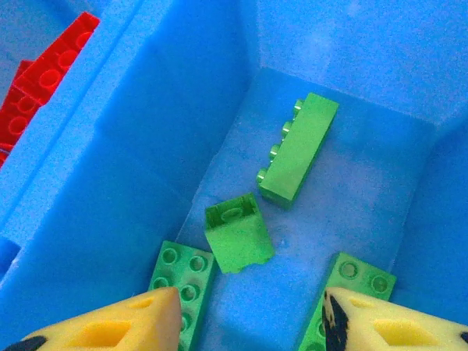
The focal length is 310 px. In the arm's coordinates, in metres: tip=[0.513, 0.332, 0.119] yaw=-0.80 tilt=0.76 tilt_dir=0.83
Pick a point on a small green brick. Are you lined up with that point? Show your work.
Small green brick: pixel (236, 234)
Spot straight below the gripper: (259, 294)
Error right in the picture ≈ -0.010 m
Error up in the picture ≈ 0.031 m
Picture right, in the arm's axes = (cos(yaw), sin(yaw)) = (cos(-0.80), sin(-0.80)) = (0.697, -0.717)
Picture up, in the arm's axes = (-sin(yaw), cos(yaw)) = (0.717, 0.697)
Move = error right * picture right + error up * picture up = -0.010 * (0.697, -0.717) + 0.031 * (0.717, 0.697) = (0.015, 0.029) m
Target = tip + move = (0.513, 0.332) + (0.015, 0.029) = (0.528, 0.361) m
Distance to move = sqrt(0.015^2 + 0.029^2) = 0.033 m
Lined up (within 0.02 m)? 0.033 >= 0.02, so no
